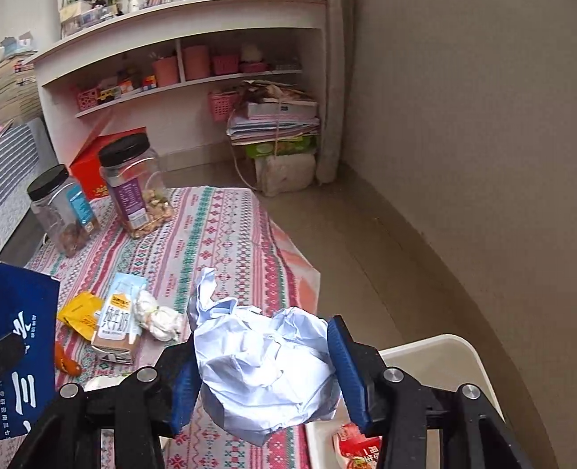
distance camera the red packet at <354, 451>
Roughly 32.7 centimeters.

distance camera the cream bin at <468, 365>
Roughly 25.4 centimeters.

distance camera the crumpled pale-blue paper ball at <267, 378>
Roughly 7.9 centimeters.

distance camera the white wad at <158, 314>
Roughly 27.0 centimeters.

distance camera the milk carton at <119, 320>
Roughly 26.6 centimeters.

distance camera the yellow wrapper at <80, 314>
Roughly 27.5 centimeters.

